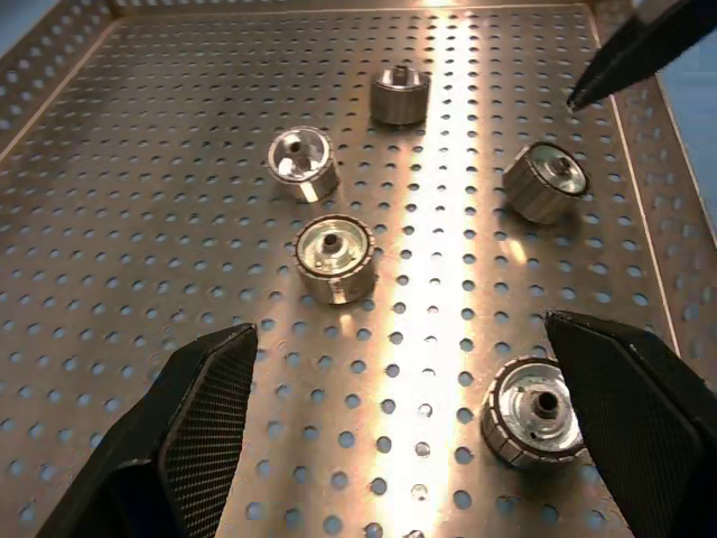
Question: What is the depth value of the surface at 193,181? [centimetres]
Answer: 26.7 cm

Question: i need the depth for the surface at 559,156
[centimetres]
Answer: 21.7 cm

Question: If I'm looking through this camera, how far away is the surface at 412,345? [centimetres]
Answer: 19.8 cm

Question: How far away does the surface at 331,439 sit from the point where this was shot? [centimetres]
Answer: 17.8 cm

